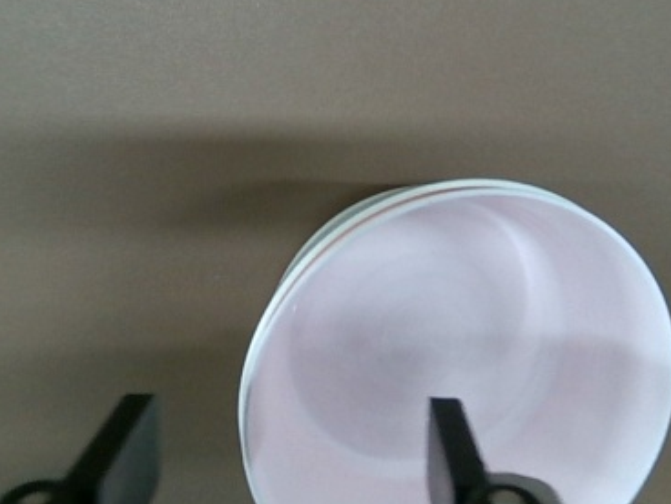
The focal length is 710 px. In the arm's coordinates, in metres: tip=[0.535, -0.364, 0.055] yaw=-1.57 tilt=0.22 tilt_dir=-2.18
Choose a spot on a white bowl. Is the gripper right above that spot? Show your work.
White bowl: pixel (334, 236)
Where the gripper would land: (270, 332)
Gap right in the picture ≈ 0.018 m
Gap up in the picture ≈ 0.034 m
Picture right, in the arm's axes = (cos(yaw), sin(yaw)) = (cos(-1.57), sin(-1.57)) = (0.001, -1.000)
Picture up, in the arm's axes = (-sin(yaw), cos(yaw)) = (1.000, 0.001)
Move = gap right * picture right + gap up * picture up = 0.018 * (0.001, -1.000) + 0.034 * (1.000, 0.001) = (0.034, -0.018) m
New position = tip + move = (0.535, -0.364) + (0.034, -0.018) = (0.569, -0.382) m
Distance to move = sqrt(0.034^2 + (-0.018)^2) = 0.038 m
Lined up (within 0.02 m)? 0.038 >= 0.02, so no
